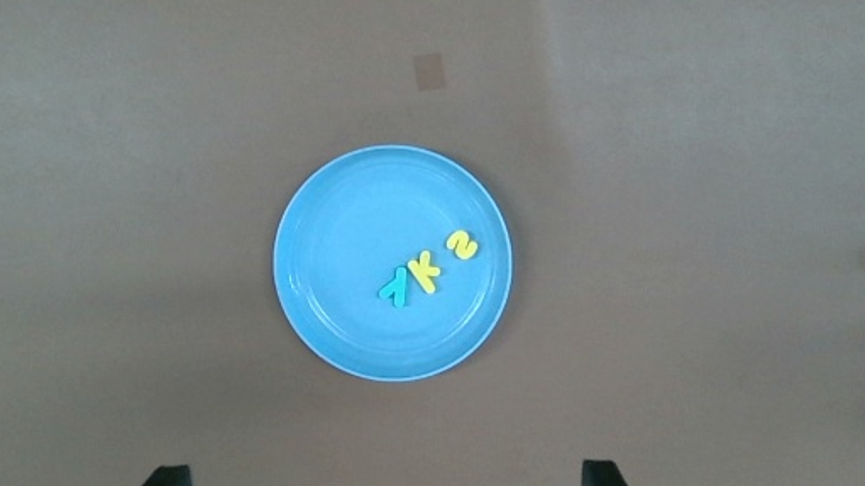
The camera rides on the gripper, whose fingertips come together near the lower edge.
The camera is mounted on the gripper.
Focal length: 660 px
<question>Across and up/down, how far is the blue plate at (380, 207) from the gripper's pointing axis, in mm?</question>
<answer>Move 34 mm left and 45 mm up.</answer>
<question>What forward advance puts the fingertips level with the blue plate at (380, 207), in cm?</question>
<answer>Approximately 39.8 cm.</answer>
